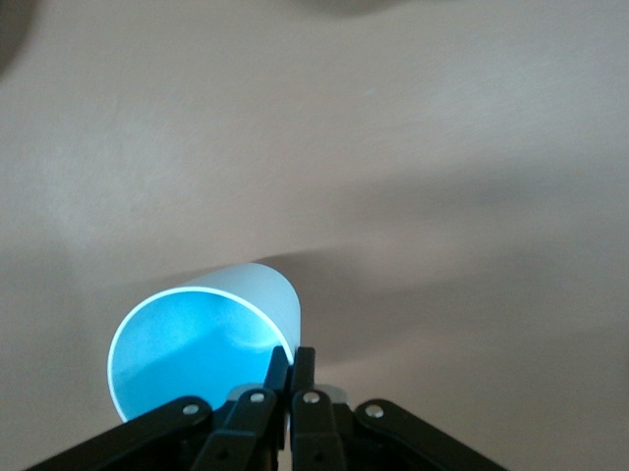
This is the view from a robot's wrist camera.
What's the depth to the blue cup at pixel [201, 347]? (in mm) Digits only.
207

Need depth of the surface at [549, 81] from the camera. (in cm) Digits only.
23.5

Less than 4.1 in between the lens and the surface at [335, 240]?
no

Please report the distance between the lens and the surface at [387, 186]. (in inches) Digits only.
9.5

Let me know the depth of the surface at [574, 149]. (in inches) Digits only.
9.5

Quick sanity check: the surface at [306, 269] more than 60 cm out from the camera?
no

